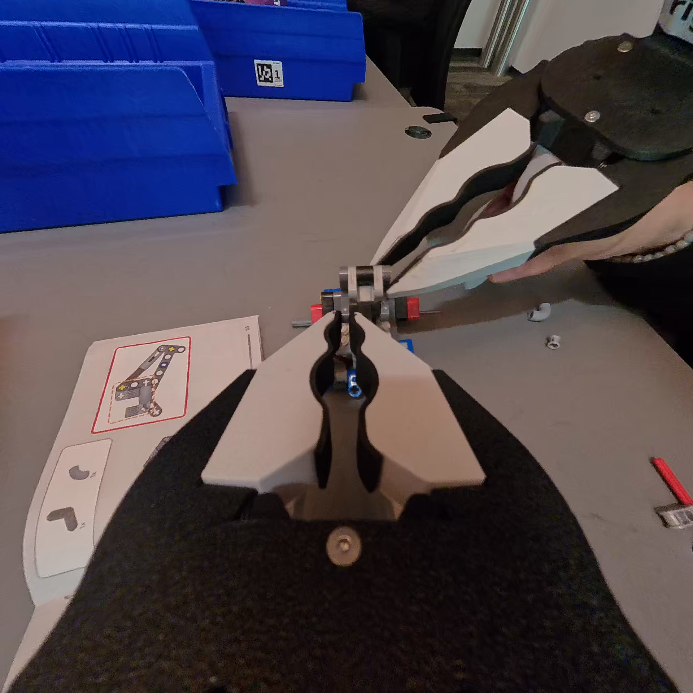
**Question:** Which of these is closer to the viewer: pixel (51, 415) or pixel (91, 530)?
**Answer:** Pixel (91, 530) is the nearer one.

**Question:** Based on this photo, what's the distance between pixel (618, 389) and pixel (297, 607)? No need to be exact.
**Answer:** I'd say 24 centimeters.

**Question:** How far back is pixel (104, 209) relative to pixel (683, 143), as seen by the camera? No need to be exact.
**Answer:** Around 12 centimeters, I think.

**Question:** Tell me how far into the scene pixel (297, 607) sits, measured from the camera. No need to be exact.
**Answer:** 4 centimeters.

**Question:** Give me the range from the camera to pixel (618, 389). No need to be exact.
**Answer:** Close to 20 centimeters.

**Question:** Estimate how far from the lens pixel (288, 290) is. No need to be exact.
**Answer:** Looks like 22 centimeters.

